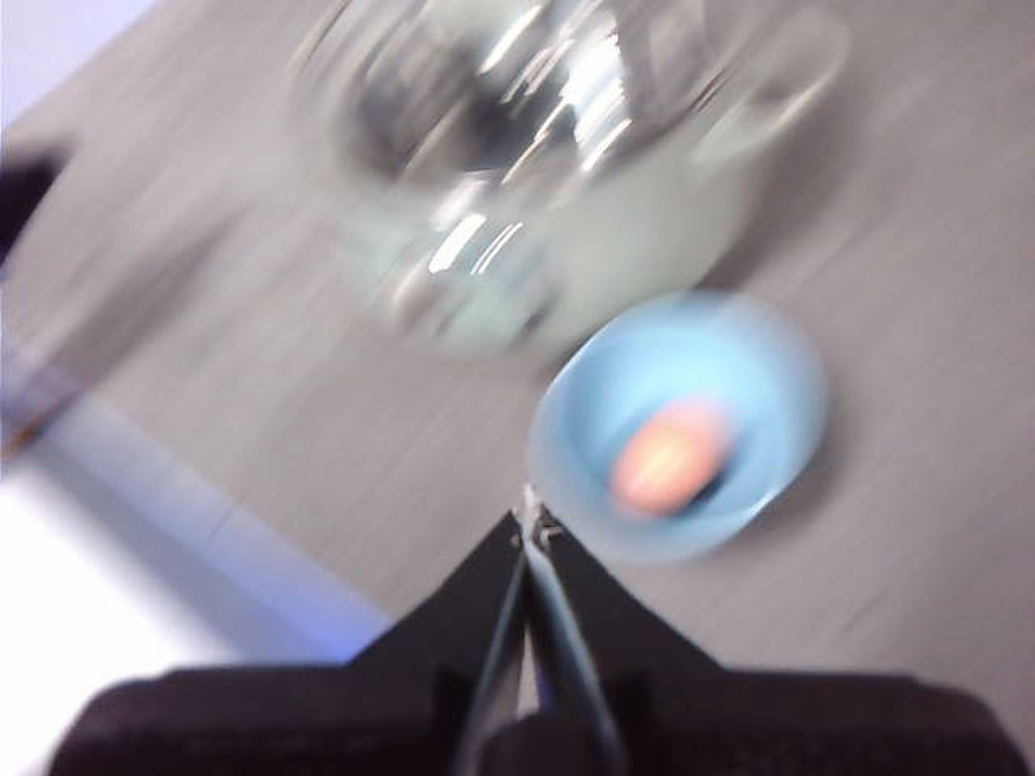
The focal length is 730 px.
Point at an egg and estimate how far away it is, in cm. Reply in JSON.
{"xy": [671, 455], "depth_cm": 34.9}
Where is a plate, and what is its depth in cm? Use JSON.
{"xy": [582, 413], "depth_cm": 37.8}
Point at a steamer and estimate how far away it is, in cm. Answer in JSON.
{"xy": [534, 210], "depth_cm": 32.5}
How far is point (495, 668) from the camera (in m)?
0.089
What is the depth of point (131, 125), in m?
0.690
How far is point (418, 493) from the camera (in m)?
0.412
